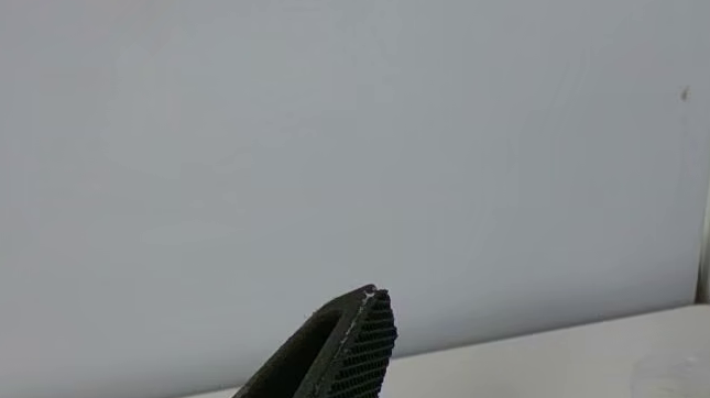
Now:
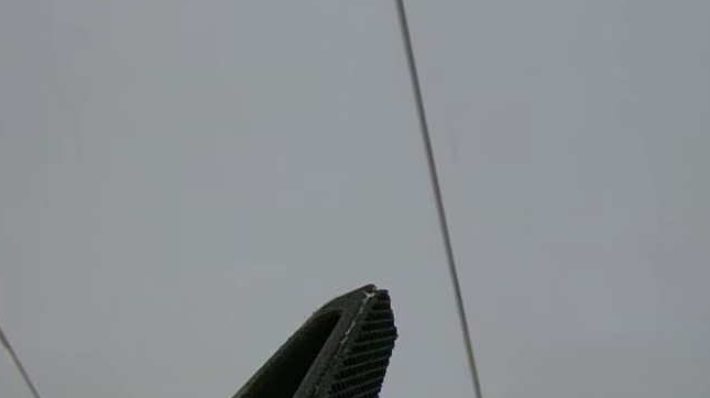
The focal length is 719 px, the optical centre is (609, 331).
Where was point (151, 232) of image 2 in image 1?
out of view
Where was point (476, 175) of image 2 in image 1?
out of view
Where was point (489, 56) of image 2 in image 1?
out of view
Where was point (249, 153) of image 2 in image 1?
out of view
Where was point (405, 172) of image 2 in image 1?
out of view
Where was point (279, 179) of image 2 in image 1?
out of view
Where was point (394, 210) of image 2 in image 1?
out of view
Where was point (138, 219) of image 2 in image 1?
out of view
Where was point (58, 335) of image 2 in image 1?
out of view
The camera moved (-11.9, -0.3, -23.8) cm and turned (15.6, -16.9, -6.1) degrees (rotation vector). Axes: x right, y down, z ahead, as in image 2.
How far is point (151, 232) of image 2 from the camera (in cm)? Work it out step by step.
In image 1: out of view, so can't triangulate
Depth by eye ≈ 55.1 cm
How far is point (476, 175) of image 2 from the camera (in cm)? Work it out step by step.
In image 1: out of view, so can't triangulate
Depth by eye ≈ 52.1 cm
